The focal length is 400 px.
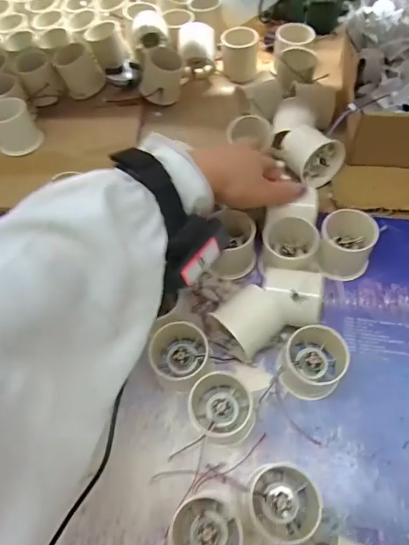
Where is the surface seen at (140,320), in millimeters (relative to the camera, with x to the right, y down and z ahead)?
(-44, 33, 270)

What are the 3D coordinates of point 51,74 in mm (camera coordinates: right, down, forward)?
(-213, -274, 562)

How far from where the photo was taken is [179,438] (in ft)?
1.14

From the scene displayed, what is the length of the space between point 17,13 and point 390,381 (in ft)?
2.41

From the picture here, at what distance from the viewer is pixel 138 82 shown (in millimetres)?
566

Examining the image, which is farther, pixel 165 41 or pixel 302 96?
pixel 165 41

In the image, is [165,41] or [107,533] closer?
[107,533]

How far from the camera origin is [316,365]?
13.44 inches

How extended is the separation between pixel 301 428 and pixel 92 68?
549mm

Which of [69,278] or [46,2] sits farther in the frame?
[46,2]

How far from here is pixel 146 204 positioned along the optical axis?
0.903ft

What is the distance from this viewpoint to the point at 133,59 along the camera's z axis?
1.959 feet

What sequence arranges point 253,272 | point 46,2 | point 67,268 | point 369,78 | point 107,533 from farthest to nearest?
1. point 46,2
2. point 369,78
3. point 253,272
4. point 107,533
5. point 67,268

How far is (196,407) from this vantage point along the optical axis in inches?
13.83

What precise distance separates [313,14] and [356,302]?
458 millimetres

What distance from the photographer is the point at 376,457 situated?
1.077ft

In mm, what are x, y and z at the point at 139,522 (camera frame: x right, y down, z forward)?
(-52, 202, 316)

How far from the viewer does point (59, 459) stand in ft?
0.80

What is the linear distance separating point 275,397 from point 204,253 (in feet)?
0.50

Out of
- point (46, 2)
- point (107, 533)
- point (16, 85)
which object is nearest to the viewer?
point (107, 533)

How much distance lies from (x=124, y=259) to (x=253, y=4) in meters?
0.57

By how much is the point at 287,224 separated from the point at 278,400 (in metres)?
0.18

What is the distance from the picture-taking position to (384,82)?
1.426 feet
